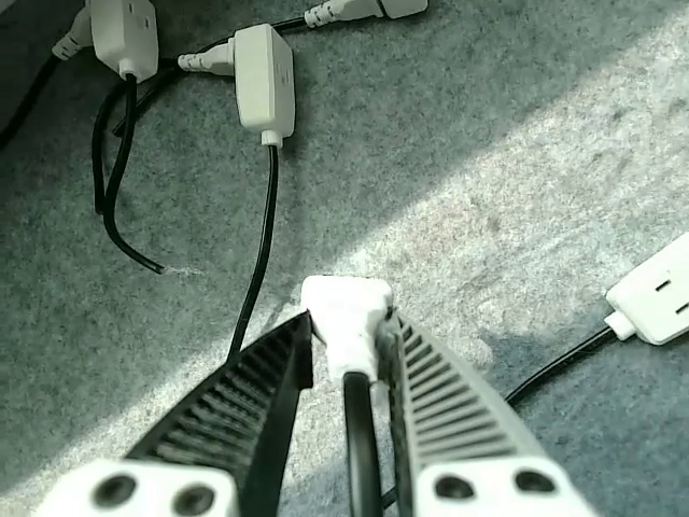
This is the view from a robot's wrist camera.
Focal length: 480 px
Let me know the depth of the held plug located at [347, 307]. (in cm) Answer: 13.1 centimetres
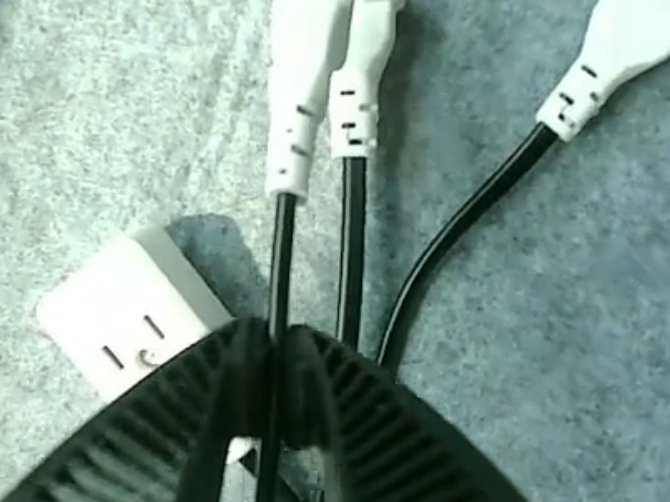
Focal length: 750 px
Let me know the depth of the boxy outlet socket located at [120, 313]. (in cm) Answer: 17.0 centimetres
